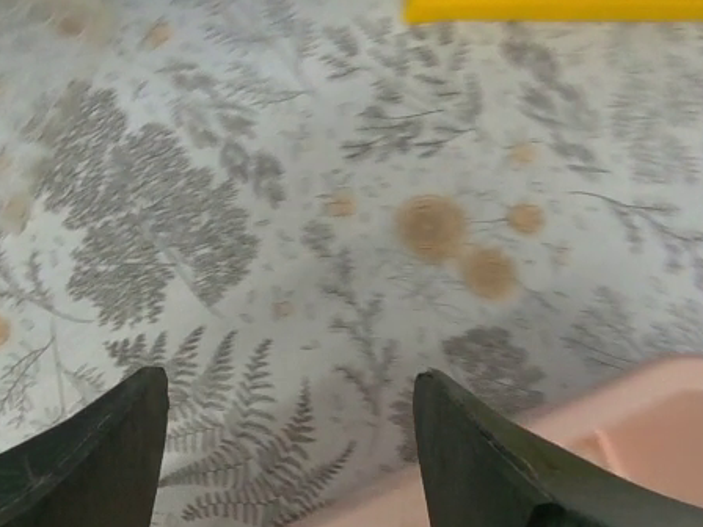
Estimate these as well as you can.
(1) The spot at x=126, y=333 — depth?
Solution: 14.2 inches
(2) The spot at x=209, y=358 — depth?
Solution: 14.3 inches
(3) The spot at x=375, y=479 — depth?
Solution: 14.3 inches
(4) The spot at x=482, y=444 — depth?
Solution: 3.8 inches
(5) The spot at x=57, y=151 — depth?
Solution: 14.7 inches
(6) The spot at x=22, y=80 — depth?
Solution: 14.8 inches
